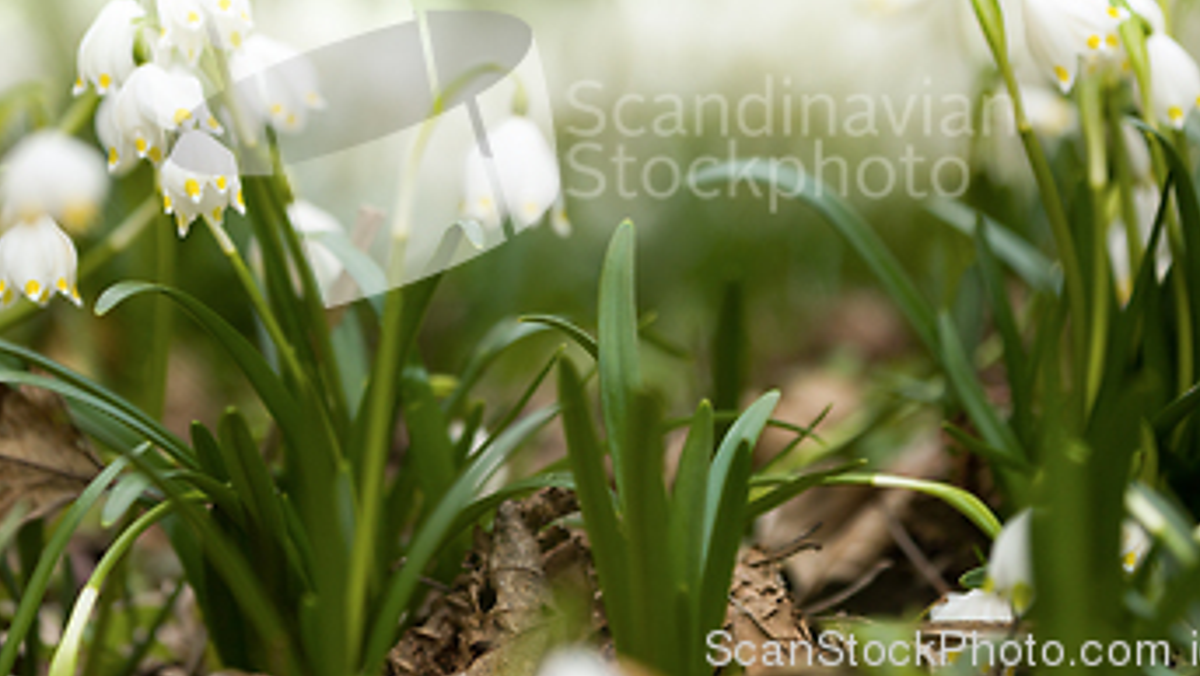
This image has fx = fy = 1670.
Depth of the dry fallen leaf near (15, 460) from the viewer, in millimeters?
345 mm

What's the distance to the narrow green leaf near (841, 225) from the camera position, in millimeters?
366 mm

Quick one: the white flower bell near (1065, 26) nearer the lens than the point at (365, 1)?
yes

Determine whether the point at (369, 8) or the point at (862, 120) is closer to the camera.
the point at (369, 8)

Can you estimate how far the white flower bell near (1065, 26) is from the point at (369, 8), in millimeters?
180 mm

Estimate how far from the lens the point at (113, 50) is. [millimeters]
294 mm

The point at (365, 1) to the dry fallen leaf near (15, 460), how far, in millimeters?
143 mm

